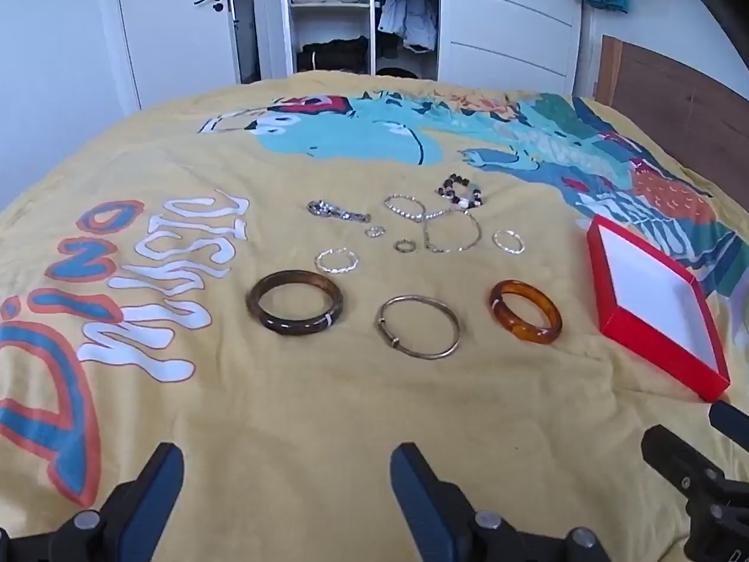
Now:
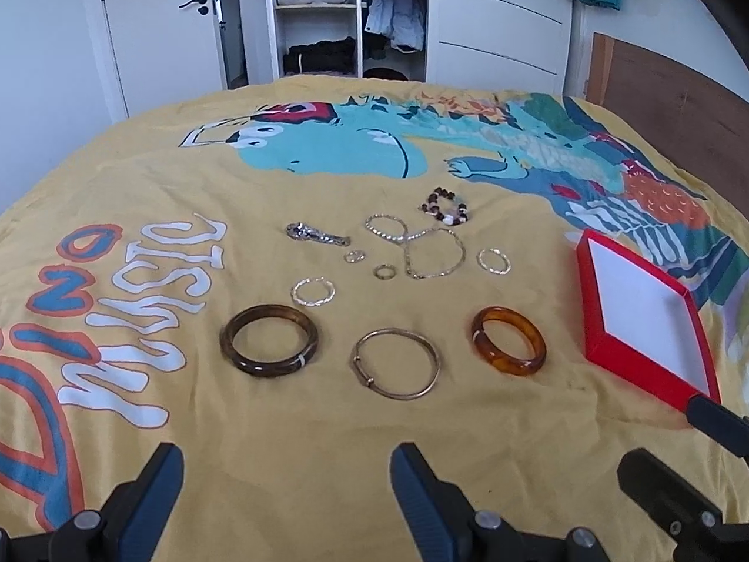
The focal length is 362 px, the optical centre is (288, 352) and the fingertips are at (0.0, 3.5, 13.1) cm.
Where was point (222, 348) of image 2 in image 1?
[248, 308]
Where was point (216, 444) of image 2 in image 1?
[242, 398]
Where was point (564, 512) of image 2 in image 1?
[587, 474]
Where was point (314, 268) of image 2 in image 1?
[336, 240]
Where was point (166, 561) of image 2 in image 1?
[190, 514]
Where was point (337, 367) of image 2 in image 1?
[363, 328]
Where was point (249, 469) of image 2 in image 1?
[276, 423]
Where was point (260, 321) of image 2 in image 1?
[285, 286]
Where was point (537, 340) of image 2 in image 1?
[553, 313]
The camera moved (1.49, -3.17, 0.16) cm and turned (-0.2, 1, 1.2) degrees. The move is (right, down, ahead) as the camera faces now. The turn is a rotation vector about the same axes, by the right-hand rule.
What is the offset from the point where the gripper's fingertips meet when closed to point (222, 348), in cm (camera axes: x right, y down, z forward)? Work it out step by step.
Match in image 1: (248, 308)
Lens distortion: small
Corrected for the turn = (248, 308) rotated by (0.2, -1, -1.2) degrees = (241, 308)
Parallax in y = 308 - 348 = -40 px
Pixels from centre = 308 - 352 = -44 px
Depth = (focal length * move down - pixels from centre * move ahead) / parallax = (362 * (-3.17) - (-44) * 0.16) / (-40) = (-1147.54 - (-7.04)) / (-40) = -1140.5 / (-40) = 28.5 cm
Right of the camera = (x - centre x) * depth / focal length = (222 - 288) * 28.5 / 362 = -5.2 cm
Down from the camera = (y - centre y) * depth / focal length = (348 - 352) * 28.5 / 362 = -0.3 cm
From the fingertips = (right, down, depth) - fingertips = (-5.2, -0.3, 28.5) - (0.0, 3.5, 13.1) = (-5.2, -3.8, 15.4) cm
Would the fingertips close on that exact spot? no
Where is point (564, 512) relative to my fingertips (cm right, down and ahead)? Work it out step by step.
Match in image 1: (587, 474)
Lens distortion: too large to triangulate
Depth by eye ~ 17.6 cm
Right of the camera ~ 19.0 cm
Down from the camera ~ 11.1 cm
From the fingertips = (right, down, depth) - fingertips = (19.0, 11.1, 17.6) - (0.0, 3.5, 13.1) = (19.0, 7.6, 4.5) cm
Would the fingertips close on that exact spot? no
